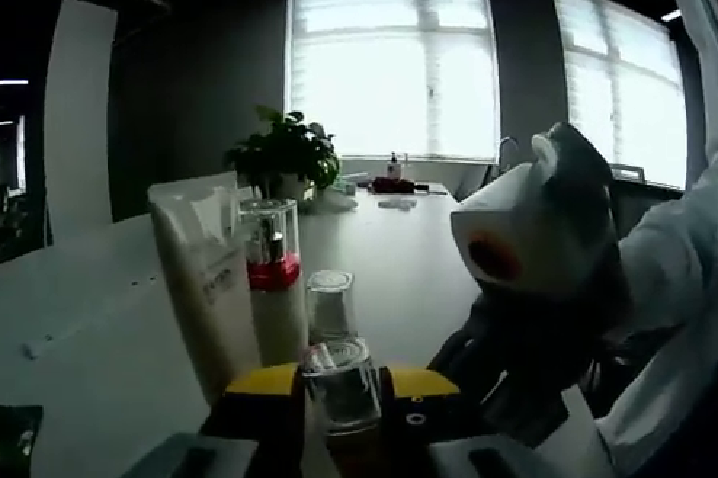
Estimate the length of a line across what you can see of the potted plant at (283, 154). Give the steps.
True size ≈ 31.4 cm
Opposite edges: (253, 134), (329, 185)
Size in the image = √((329 - 253)² + (185 - 134)²) = 92 px
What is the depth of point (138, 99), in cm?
256.5
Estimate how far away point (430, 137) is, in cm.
233.4
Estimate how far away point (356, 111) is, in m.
2.41
